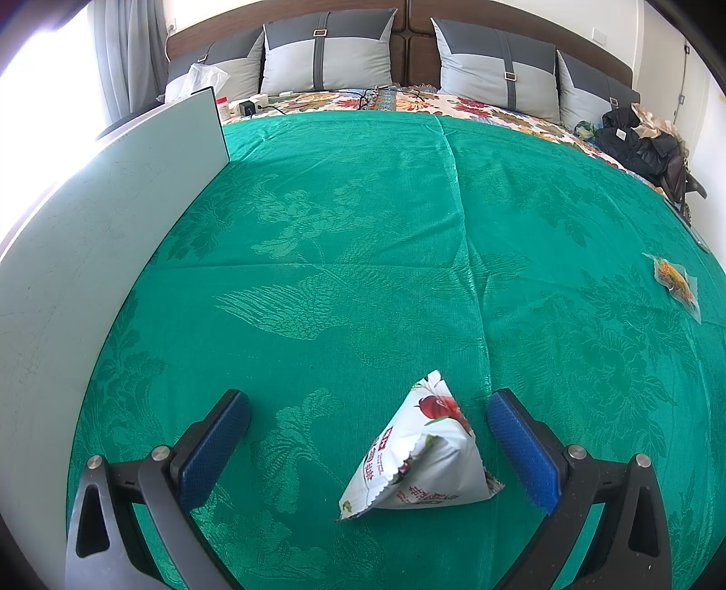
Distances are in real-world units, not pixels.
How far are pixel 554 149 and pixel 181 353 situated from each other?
55.3 cm

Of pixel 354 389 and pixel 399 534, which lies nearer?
pixel 399 534

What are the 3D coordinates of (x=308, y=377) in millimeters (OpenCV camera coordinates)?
(-26, 28, 121)

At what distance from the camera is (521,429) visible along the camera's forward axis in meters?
0.077

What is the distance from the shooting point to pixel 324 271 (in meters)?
0.158

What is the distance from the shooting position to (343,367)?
0.124 meters

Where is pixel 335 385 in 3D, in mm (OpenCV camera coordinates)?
(-14, 31, 118)

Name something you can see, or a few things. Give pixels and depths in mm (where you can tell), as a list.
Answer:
- white board [91,254]
- green bedspread [363,254]: 166 mm
- white triangular snack pouch [420,459]: 69 mm

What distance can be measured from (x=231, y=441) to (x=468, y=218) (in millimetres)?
201

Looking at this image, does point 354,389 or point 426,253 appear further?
point 426,253

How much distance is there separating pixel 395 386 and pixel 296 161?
0.244m

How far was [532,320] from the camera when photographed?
137 millimetres

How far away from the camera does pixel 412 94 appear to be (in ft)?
2.559

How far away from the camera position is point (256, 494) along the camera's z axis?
9.0cm

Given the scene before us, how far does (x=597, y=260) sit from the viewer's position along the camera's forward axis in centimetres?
17.0

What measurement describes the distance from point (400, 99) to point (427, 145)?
653mm

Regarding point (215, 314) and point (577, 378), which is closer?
point (577, 378)

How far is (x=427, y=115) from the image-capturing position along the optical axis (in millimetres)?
363
